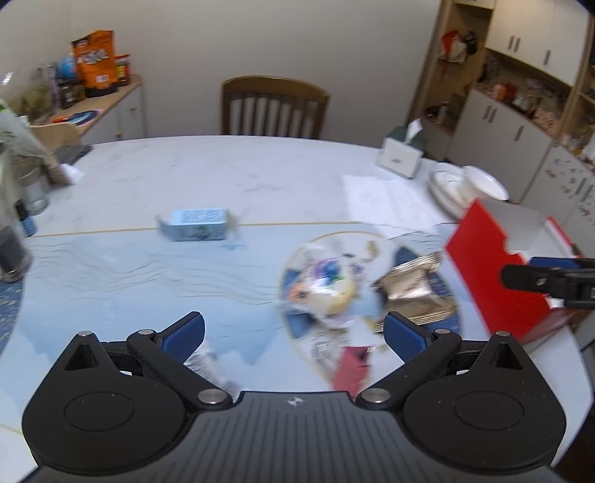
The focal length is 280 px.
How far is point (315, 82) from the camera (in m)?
1.078
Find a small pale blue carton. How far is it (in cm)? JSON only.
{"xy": [189, 225], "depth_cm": 32.7}
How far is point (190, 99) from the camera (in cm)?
101.6
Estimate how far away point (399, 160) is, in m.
0.560
